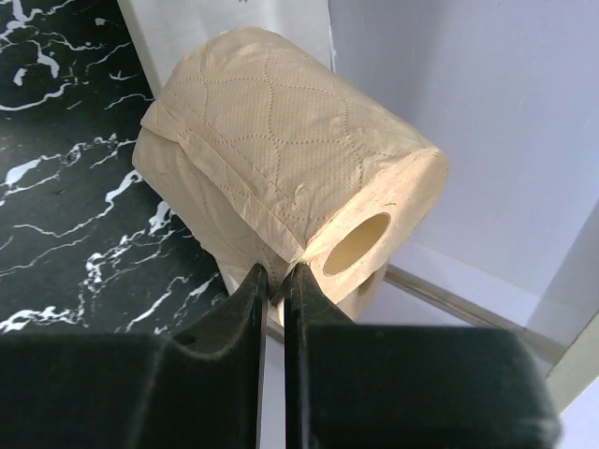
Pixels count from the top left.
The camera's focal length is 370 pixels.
Q1. Say the depth of point (x=581, y=32).
Options: 35 cm | 119 cm | 64 cm
A1. 35 cm

Q2. Say the depth of point (x=360, y=88).
Options: 104 cm | 53 cm | 27 cm | 14 cm
A2. 53 cm

Q3. Say the depth of point (x=382, y=312).
Options: 57 cm | 28 cm
A3. 57 cm

Q4. Say the depth of point (x=8, y=156).
Options: 54 cm | 25 cm
A4. 25 cm

Q5. Say the depth of point (x=193, y=242).
Options: 14 cm | 42 cm | 24 cm | 72 cm
A5. 42 cm

